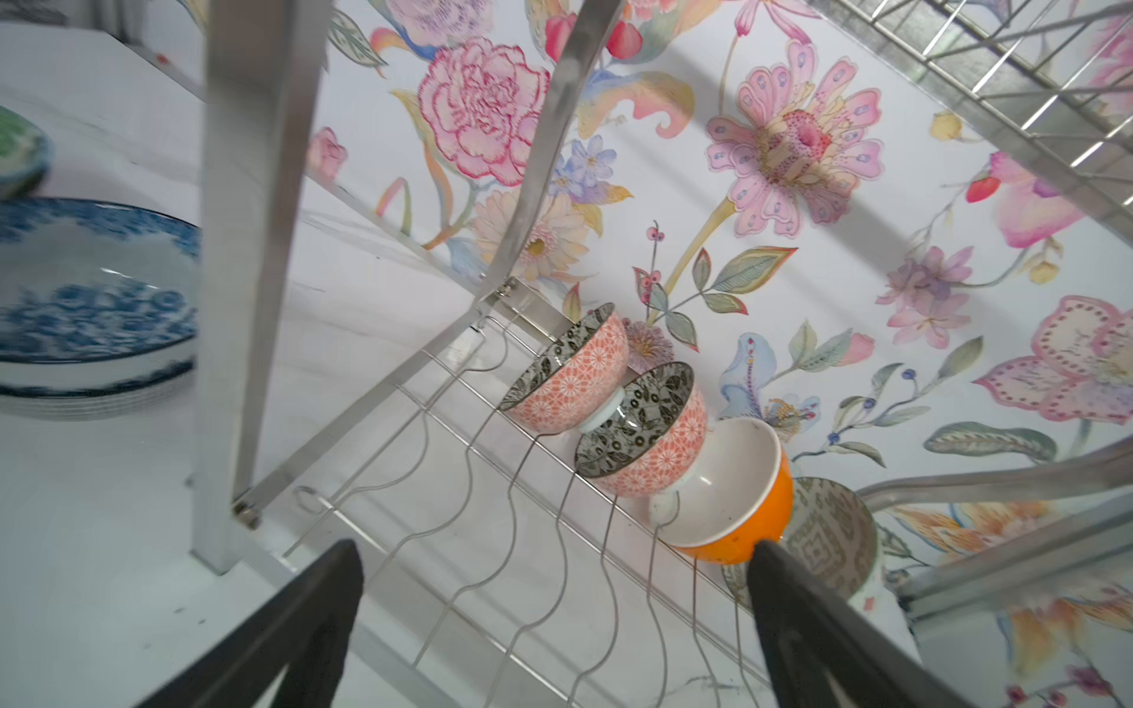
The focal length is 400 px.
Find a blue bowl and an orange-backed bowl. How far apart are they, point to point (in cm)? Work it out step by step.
Blue bowl: pixel (100, 269), depth ≈ 22.2 cm
Orange-backed bowl: pixel (726, 507), depth ≈ 27.8 cm
Gap across the image ≈ 40.4 cm
Depth gap = 27.8 − 22.2 = 5.6 cm
Distance = √(gap across the image² + depth gap²) = √(40.4² + 5.6²) = 40.8 cm
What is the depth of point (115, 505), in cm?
19.4
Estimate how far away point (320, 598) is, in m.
0.080
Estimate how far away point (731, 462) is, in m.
0.311
